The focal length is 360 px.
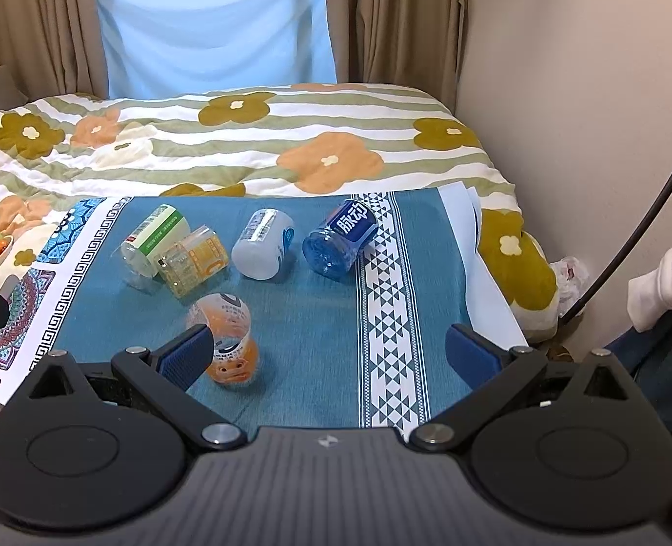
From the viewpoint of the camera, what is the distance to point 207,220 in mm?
526

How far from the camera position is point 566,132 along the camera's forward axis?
763 millimetres

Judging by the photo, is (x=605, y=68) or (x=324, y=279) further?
(x=605, y=68)

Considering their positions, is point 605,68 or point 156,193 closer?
point 605,68

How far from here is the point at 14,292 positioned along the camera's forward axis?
394 mm

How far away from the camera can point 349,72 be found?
1440 millimetres

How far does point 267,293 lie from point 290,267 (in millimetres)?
49

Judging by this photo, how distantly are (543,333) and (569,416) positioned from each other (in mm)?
690

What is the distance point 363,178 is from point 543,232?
0.552m

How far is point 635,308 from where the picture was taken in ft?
0.917

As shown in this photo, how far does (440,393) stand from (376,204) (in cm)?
31.5

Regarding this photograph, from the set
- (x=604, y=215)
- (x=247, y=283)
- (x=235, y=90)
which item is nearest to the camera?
(x=247, y=283)

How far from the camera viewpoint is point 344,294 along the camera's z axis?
1.430 ft

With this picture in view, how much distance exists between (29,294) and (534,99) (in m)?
1.268

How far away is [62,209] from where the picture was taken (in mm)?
841

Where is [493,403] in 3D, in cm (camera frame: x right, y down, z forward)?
(3.2, 2.7, 6.7)

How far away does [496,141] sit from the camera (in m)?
1.138

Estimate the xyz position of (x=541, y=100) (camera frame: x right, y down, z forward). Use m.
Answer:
(0.594, -0.479, 0.836)

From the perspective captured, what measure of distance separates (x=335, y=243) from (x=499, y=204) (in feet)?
1.625

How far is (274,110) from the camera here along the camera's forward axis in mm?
1117

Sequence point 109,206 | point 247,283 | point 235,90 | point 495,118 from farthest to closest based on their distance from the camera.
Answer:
point 235,90 > point 495,118 > point 109,206 > point 247,283

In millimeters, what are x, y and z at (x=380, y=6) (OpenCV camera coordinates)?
(187, -1058, 1166)

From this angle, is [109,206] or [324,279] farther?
[109,206]
